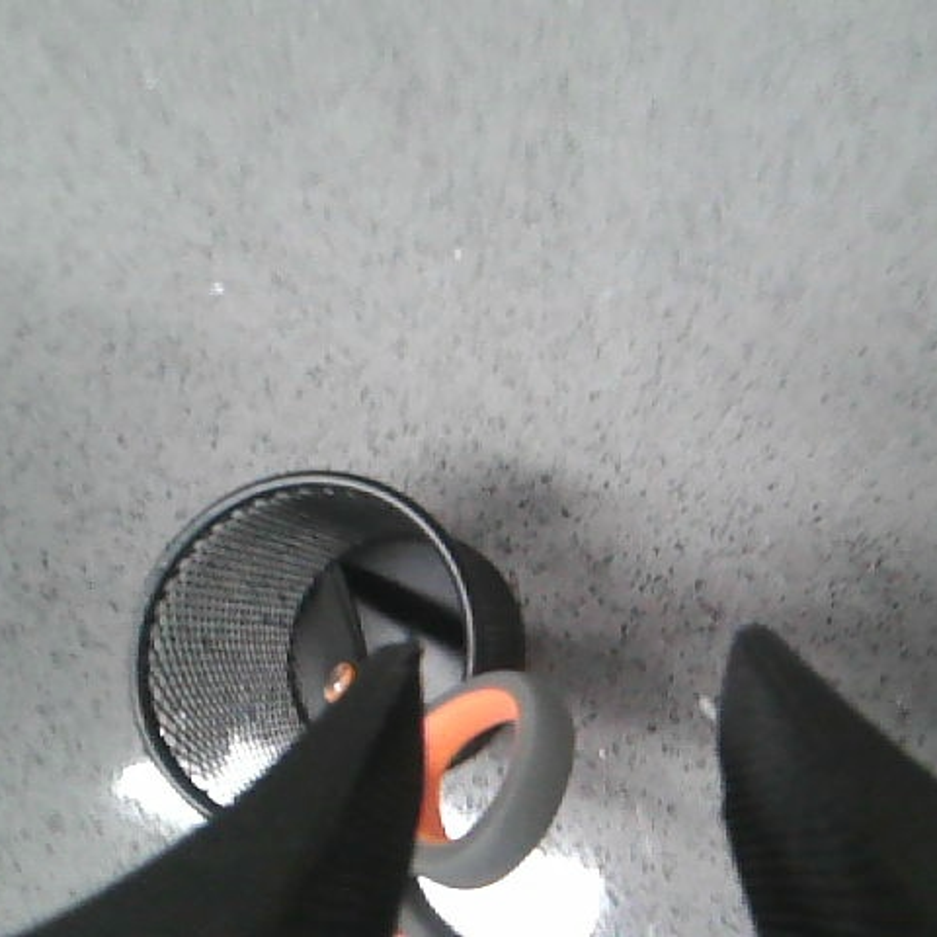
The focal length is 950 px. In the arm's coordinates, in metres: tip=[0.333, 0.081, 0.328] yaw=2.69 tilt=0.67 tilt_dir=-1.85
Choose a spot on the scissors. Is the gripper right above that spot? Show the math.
Scissors: pixel (500, 697)
Where the gripper would land: (668, 728)
Offset right in the image ≈ -0.021 m
Offset up in the image ≈ 0.003 m
Image right, in the arm's axes = (cos(yaw), sin(yaw)) = (cos(2.69), sin(2.69)) = (-0.900, 0.436)
Image up, in the arm's axes = (-sin(yaw), cos(yaw)) = (-0.436, -0.900)
Move = offset right * image right + offset up * image up = -0.021 * (-0.900, 0.436) + 0.003 * (-0.436, -0.900) = (0.018, -0.012) m
Target = tip + move = (0.333, 0.081) + (0.018, -0.012) = (0.351, 0.069) m
Distance to move = sqrt(0.018^2 + (-0.012)^2) = 0.022 m
Lined up (within 0.02 m)? 0.022 >= 0.02, so no
